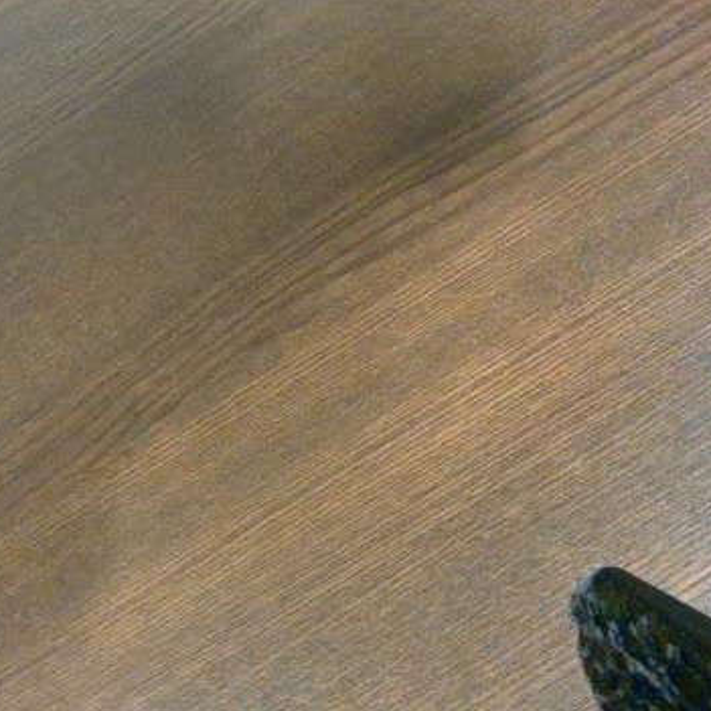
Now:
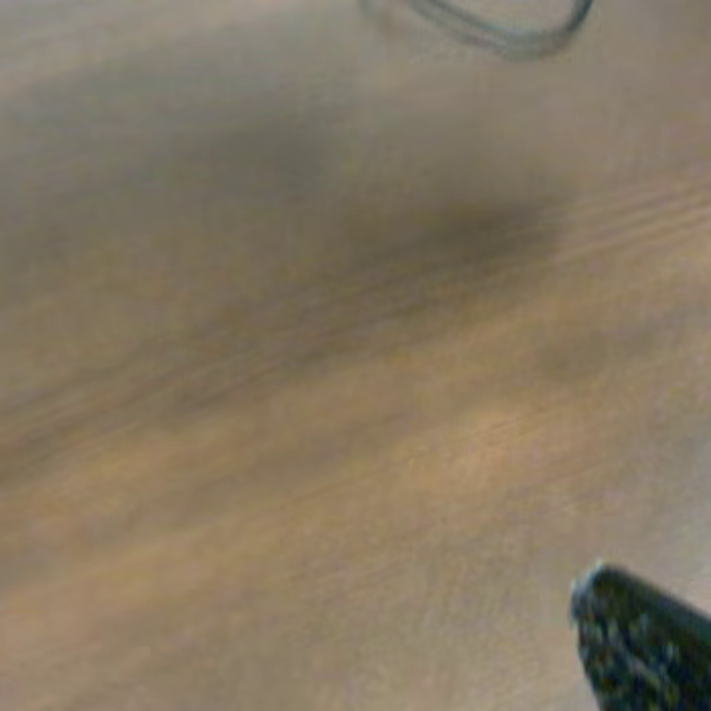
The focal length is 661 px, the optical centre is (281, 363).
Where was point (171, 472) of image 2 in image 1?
[134, 503]
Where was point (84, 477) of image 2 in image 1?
[47, 524]
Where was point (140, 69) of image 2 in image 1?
[16, 28]
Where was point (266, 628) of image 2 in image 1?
[261, 656]
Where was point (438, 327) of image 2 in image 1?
[398, 274]
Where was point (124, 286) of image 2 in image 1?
[47, 299]
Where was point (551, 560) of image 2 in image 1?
[562, 528]
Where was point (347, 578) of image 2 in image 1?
[338, 587]
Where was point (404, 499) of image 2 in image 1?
[387, 487]
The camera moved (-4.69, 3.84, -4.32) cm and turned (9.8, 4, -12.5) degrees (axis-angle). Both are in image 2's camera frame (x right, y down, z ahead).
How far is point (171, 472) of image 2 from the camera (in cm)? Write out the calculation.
In image 1: (134, 503)
Lens distortion: small
With the camera's turn undone = (134, 503) rotated by (-9.8, -4, 12.5) degrees = (35, 586)
Parallax in x = 35 - 171 = -136 px
Pixels from centre = 35 - 281 = -246 px
Depth = (focal length * move right - pixels from centre * move ahead) / parallax = (661 * (-4.69) - (-246) * (-4.32)) / (-136) = (-3100.09 - 1062.72) / (-136) = -4162.81 / (-136) = 30.6 cm
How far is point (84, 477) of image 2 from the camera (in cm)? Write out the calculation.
In image 1: (47, 524)
Lens distortion: small
With the camera's turn undone = (47, 524) rotated by (-9.8, -4, 12.5) degrees = (-65, 590)
Parallax in x = -65 - 84 = -149 px
Pixels from centre = -65 - 281 = -346 px
Depth = (focal length * move right - pixels from centre * move ahead) / parallax = (661 * (-4.69) - (-346) * (-4.32)) / (-149) = (-3100.09 - 1494.72) / (-149) = -4594.81 / (-149) = 30.8 cm
